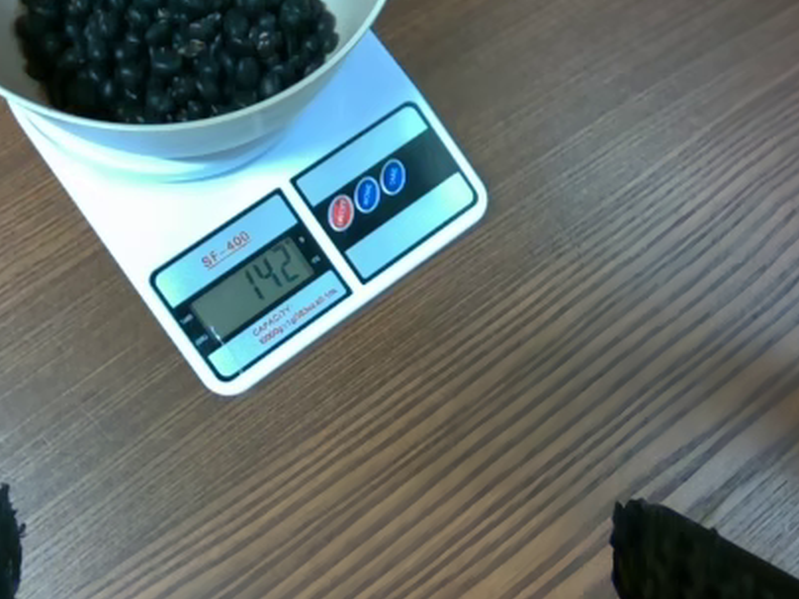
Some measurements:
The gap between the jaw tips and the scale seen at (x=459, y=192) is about 0.217 m.
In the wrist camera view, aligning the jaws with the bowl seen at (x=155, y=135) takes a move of 0.053 m left and 0.033 m up.
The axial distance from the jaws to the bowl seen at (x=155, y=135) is 0.126 m.
